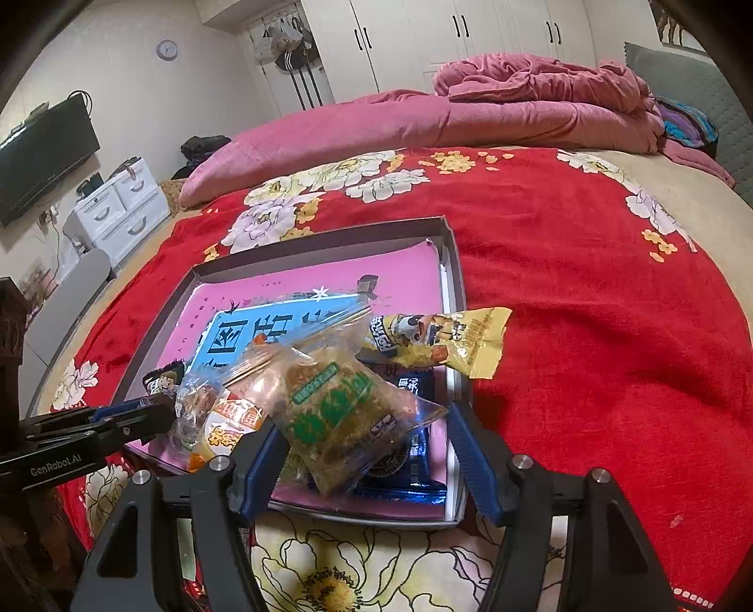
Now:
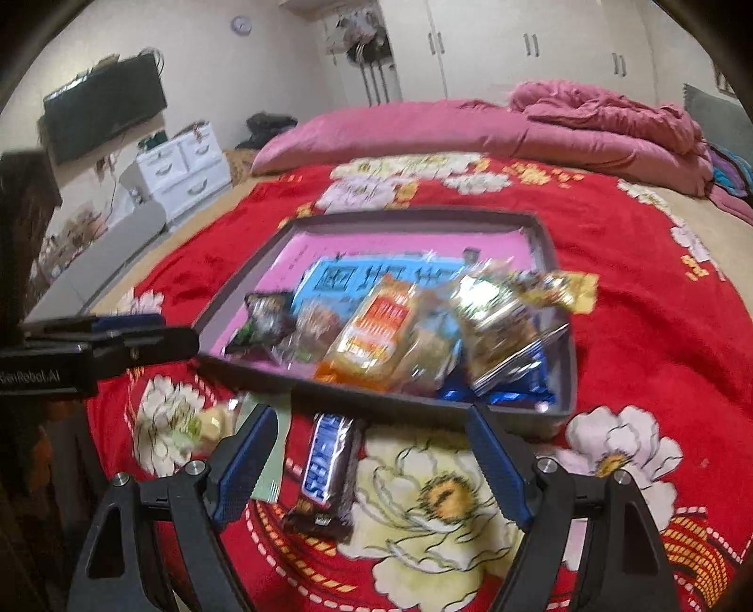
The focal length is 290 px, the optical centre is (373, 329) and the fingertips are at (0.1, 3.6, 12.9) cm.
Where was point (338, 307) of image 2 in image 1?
[219, 380]
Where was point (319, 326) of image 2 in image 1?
[196, 411]
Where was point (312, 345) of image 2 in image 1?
[191, 433]
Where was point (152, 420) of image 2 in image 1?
[97, 500]
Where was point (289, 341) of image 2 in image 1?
[176, 427]
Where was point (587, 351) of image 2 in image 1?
[510, 401]
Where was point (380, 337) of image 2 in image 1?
[243, 423]
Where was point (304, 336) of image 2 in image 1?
[183, 424]
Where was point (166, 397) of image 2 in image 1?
[105, 479]
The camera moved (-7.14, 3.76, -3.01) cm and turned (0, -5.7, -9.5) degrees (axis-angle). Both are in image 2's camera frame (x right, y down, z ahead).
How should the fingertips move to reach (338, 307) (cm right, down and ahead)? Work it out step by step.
Match in image 1: (219, 380)
Lens distortion: too large to triangulate
Depth by eye ≈ 20.9 cm
Right of the camera = (x - centre x) × depth / focal length = (338 - 373) × 20.9 / 290 = -2.5 cm
Down from the camera = (y - centre y) × depth / focal length = (307 - 329) × 20.9 / 290 = -1.6 cm
Offset = (right, down, depth) - fingertips = (-2.5, -1.6, 20.9) - (0.1, 3.6, 12.9) = (-2.6, -5.2, 8.0) cm
Is that point where the fingertips would close? no
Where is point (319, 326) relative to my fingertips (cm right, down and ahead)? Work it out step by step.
Match in image 1: (196, 411)
Lens distortion: too large to triangulate
Depth by eye ≈ 19.7 cm
Right of the camera = (x - centre x) × depth / focal length = (319 - 373) × 19.7 / 290 = -3.7 cm
Down from the camera = (y - centre y) × depth / focal length = (326 - 329) × 19.7 / 290 = -0.2 cm
Offset = (right, down, depth) - fingertips = (-3.7, -0.2, 19.7) - (0.1, 3.6, 12.9) = (-3.8, -3.8, 6.8) cm
Is that point where the fingertips would close? no
